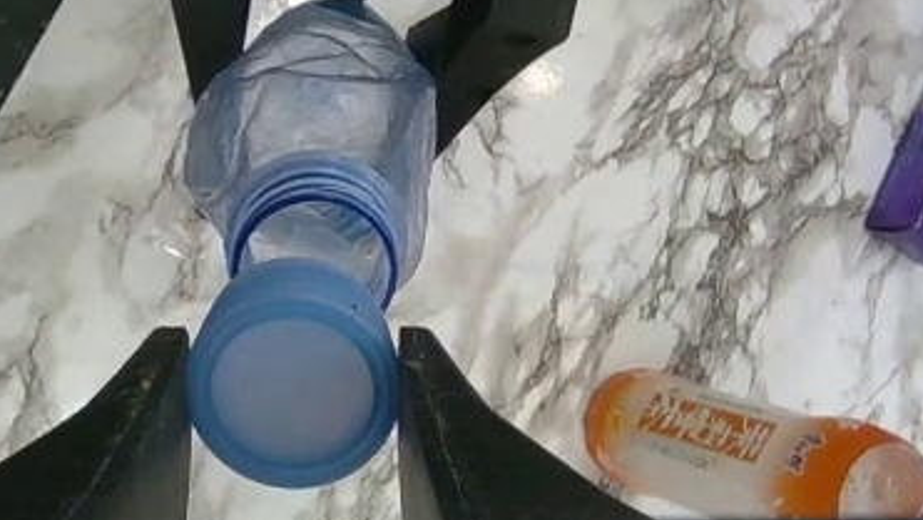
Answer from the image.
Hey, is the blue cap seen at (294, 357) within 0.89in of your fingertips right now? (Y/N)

Y.

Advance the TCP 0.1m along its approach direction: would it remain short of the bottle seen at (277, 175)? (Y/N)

N.

